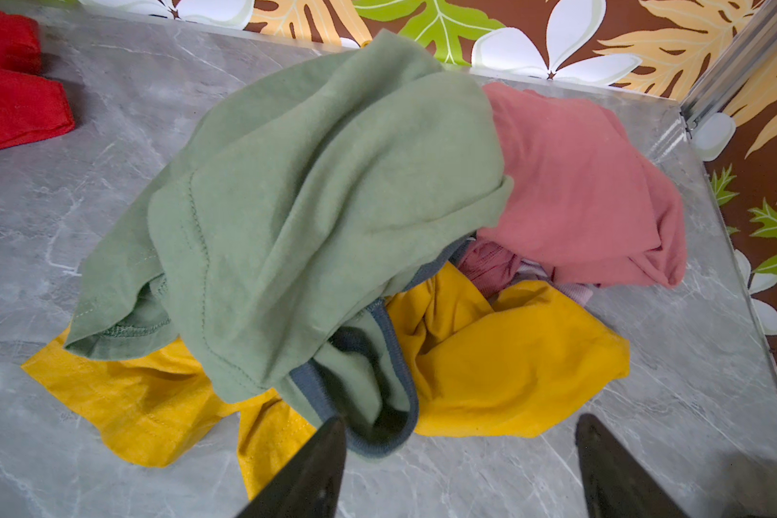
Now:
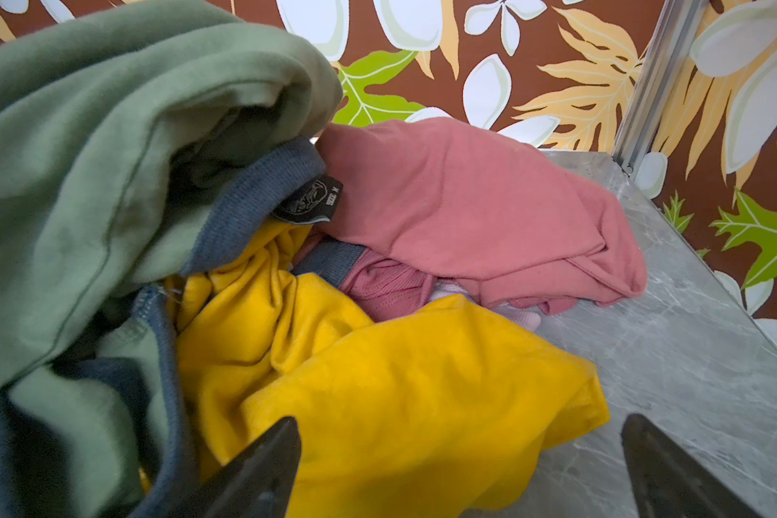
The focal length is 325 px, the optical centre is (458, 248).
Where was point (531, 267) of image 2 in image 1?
[598, 260]
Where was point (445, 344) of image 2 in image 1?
[542, 331]
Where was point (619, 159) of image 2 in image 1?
[687, 112]
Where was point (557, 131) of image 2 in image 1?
[635, 71]
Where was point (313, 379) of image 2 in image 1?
[463, 351]
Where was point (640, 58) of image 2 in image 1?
[754, 8]
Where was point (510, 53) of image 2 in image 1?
out of view
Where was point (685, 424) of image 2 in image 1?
[676, 383]
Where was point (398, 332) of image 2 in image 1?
[513, 320]
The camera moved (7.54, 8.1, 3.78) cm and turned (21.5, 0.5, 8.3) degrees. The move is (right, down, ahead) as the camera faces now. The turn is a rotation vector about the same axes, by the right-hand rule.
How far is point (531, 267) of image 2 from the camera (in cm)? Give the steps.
Match in image 1: (598, 260)
Lens distortion: small
With the camera's turn undone = (598, 260) rotated by (-21.5, -0.5, -8.3) degrees = (615, 366)
Shift in y = 366 - 267 = 99 px
Pixels from centre = 366 - 248 = 118 px
Depth = (focal length * move down - pixels from centre * move ahead) / shift = (325 * 8.1 - 118 * 3.78) / 99 = (2632.5 - 446.04) / 99 = 2186.46 / 99 = 22.1 cm
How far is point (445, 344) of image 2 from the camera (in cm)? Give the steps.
Match in image 1: (542, 331)
Lens distortion: small
With the camera's turn undone = (542, 331) rotated by (-21.5, -0.5, -8.3) degrees = (577, 465)
Shift in x = 577 - 445 = 132 px
Pixels from centre = 577 - 458 = 119 px
Depth = (focal length * move right - pixels from centre * move ahead) / shift = (325 * 7.54 - 119 * 3.78) / 132 = (2450.5 - 449.82) / 132 = 2000.68 / 132 = 15.2 cm
